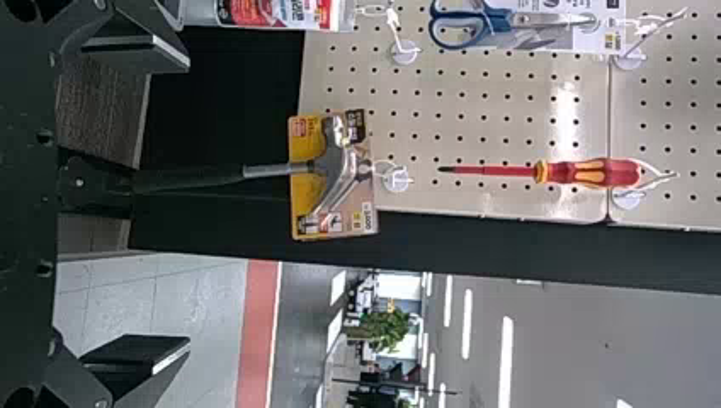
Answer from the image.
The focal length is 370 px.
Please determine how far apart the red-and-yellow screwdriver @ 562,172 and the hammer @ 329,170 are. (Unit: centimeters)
approximately 24.0cm
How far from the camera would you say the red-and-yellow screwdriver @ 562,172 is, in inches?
approximately 14.8in
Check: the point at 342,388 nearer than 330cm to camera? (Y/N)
N
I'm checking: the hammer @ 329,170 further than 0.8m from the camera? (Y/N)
N
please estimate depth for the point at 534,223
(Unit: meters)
approximately 0.497m
